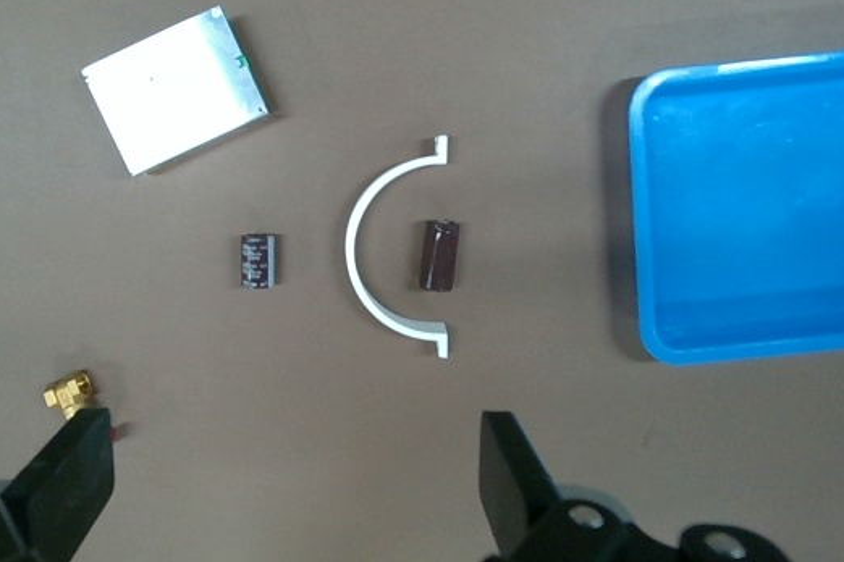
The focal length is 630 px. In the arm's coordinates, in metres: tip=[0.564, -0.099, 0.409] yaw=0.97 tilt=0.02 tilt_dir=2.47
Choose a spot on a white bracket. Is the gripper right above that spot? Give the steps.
White bracket: pixel (417, 330)
Going straight down, the gripper lands at: (324, 245)
Gap right in the image ≈ 0.083 m
Gap up in the image ≈ -0.075 m
Image right, in the arm's axes = (cos(yaw), sin(yaw)) = (cos(0.97), sin(0.97)) = (0.565, 0.825)
Image up, in the arm's axes = (-sin(yaw), cos(yaw)) = (-0.825, 0.565)
Move = gap right × image right + gap up × image up = 0.083 × (0.565, 0.825) + (-0.075) × (-0.825, 0.565) = (0.109, 0.026) m
Goal = tip + move = (0.564, -0.099) + (0.109, 0.026) = (0.673, -0.073) m
Length of the move = √(0.109² + 0.026²) = 0.112 m
Lined up (within 0.02 m)? 0.112 ≥ 0.02, so no
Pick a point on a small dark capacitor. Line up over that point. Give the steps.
Small dark capacitor: pixel (443, 233)
Going straight down, the gripper lands at: (324, 245)
Gap right in the image ≈ 0.105 m
Gap up in the image ≈ 0.013 m
Image right, in the arm's axes = (cos(yaw), sin(yaw)) = (cos(0.97), sin(0.97)) = (0.565, 0.825)
Image up, in the arm's axes = (-sin(yaw), cos(yaw)) = (-0.825, 0.565)
Move = gap right × image right + gap up × image up = 0.105 × (0.565, 0.825) + 0.013 × (-0.825, 0.565) = (0.049, 0.094) m
Goal = tip + move = (0.564, -0.099) + (0.049, 0.094) = (0.613, -0.005) m
Length of the move = √(0.049² + 0.094²) = 0.106 m
Lined up already (within 0.02 m)? 0.106 ≥ 0.02, so no
